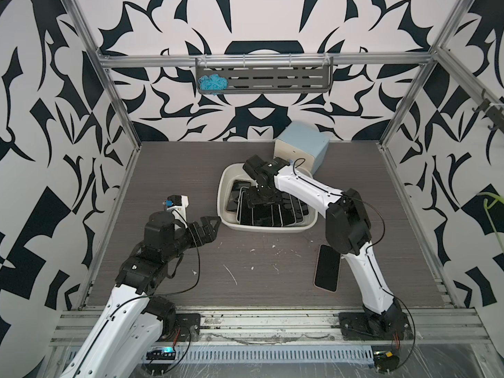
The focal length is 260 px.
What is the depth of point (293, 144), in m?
1.010
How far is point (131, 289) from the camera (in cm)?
51.1
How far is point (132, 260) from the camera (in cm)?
55.4
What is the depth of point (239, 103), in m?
1.109
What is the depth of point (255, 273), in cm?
86.1
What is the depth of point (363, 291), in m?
0.656
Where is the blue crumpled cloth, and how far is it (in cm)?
(214, 84), 92.2 cm
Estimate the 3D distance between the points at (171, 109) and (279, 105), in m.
0.465
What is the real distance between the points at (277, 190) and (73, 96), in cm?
72.4
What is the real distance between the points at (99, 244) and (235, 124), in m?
0.718
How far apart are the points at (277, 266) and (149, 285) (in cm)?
46.9
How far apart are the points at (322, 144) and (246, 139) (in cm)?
38.9
